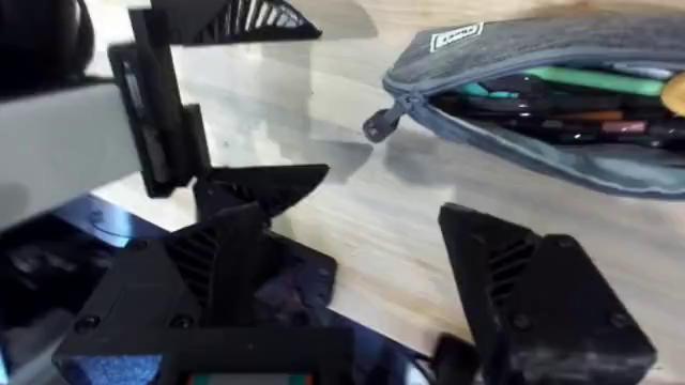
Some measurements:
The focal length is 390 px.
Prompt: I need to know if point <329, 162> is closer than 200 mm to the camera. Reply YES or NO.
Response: NO

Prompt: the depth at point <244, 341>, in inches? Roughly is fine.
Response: Roughly 4 in

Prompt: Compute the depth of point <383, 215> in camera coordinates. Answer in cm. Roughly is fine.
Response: Roughly 40 cm

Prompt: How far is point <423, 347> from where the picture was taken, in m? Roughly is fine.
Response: Roughly 0.43 m

